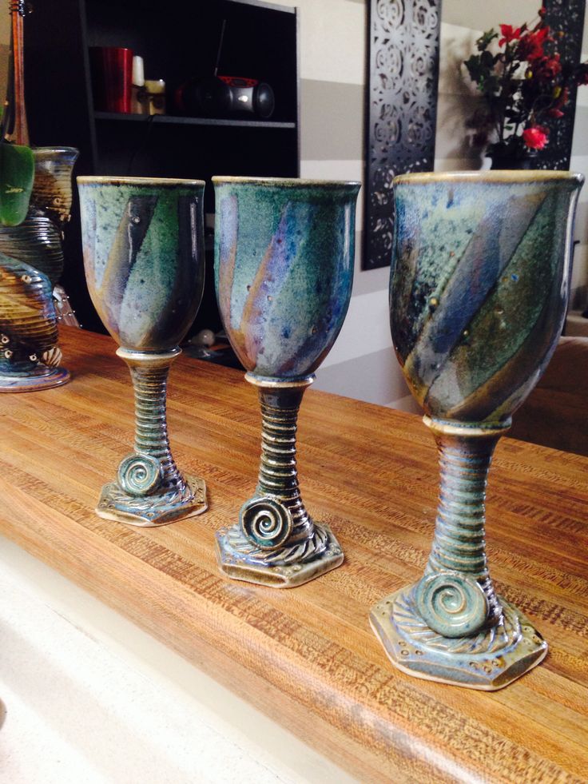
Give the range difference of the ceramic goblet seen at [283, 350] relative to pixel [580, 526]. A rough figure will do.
-8 cm
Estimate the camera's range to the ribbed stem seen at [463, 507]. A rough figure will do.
43 cm
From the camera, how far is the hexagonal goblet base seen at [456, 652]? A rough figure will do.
43 cm
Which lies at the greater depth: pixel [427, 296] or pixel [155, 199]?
pixel [155, 199]
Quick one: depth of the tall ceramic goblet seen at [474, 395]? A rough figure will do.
41 cm
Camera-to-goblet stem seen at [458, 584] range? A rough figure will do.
44 cm
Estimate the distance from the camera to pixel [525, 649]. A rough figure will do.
43 cm
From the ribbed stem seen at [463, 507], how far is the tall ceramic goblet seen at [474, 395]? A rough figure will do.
5 cm
